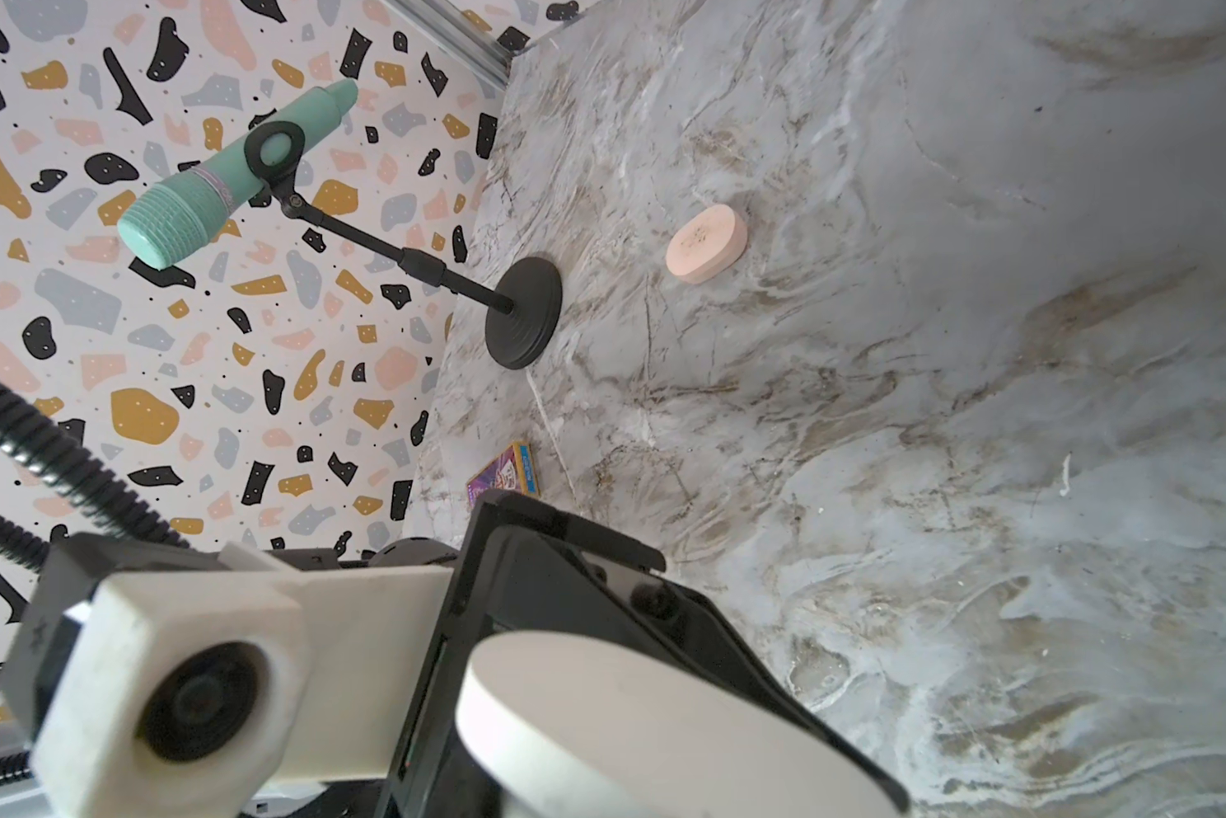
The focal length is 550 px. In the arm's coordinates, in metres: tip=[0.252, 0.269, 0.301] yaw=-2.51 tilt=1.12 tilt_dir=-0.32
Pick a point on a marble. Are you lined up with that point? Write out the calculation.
Marble: at (971, 437)
Spot straight below the gripper: (979, 701)
Offset right in the picture ≈ 0.025 m
Offset up in the picture ≈ 0.119 m
Picture right, in the arm's axes = (cos(yaw), sin(yaw)) = (cos(-2.51), sin(-2.51)) = (-0.807, -0.590)
Picture up, in the arm's axes = (-sin(yaw), cos(yaw)) = (0.590, -0.807)
Move = offset right × picture right + offset up × picture up = 0.025 × (-0.807, -0.590) + 0.119 × (0.590, -0.807) = (0.050, -0.111) m
New position = tip + move = (0.252, 0.269) + (0.050, -0.111) = (0.302, 0.158) m
Length of the move = √(0.050² + (-0.111)²) = 0.122 m
Lined up (within 0.02 m)? 0.122 ≥ 0.02, so no
